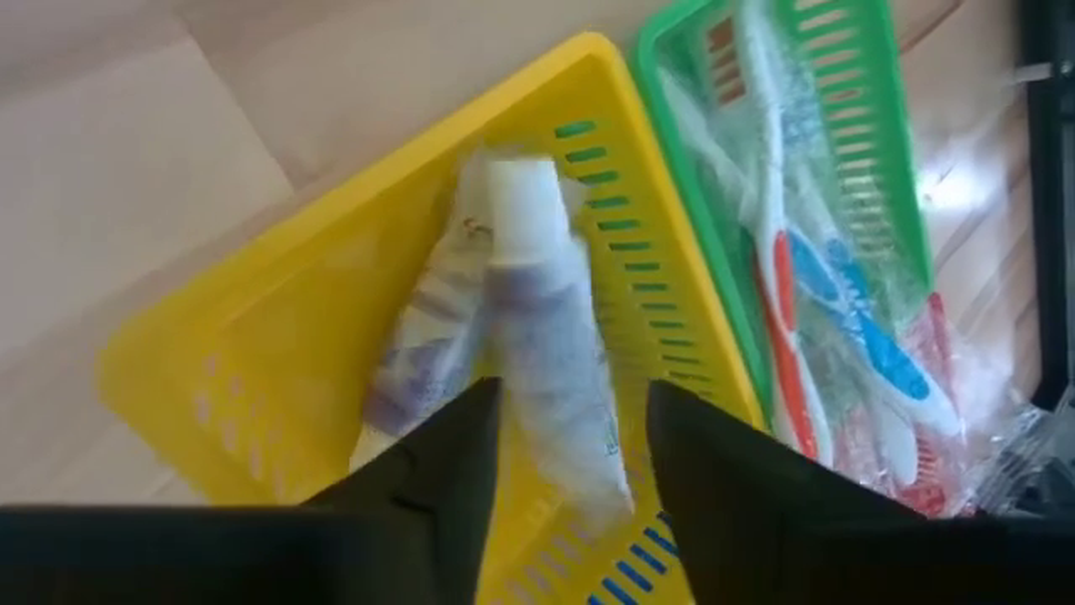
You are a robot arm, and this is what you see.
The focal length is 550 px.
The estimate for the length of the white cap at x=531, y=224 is 1.0 inches.
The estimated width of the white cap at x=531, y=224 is 0.7 inches.
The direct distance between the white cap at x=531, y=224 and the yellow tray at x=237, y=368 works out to 3.2 inches.
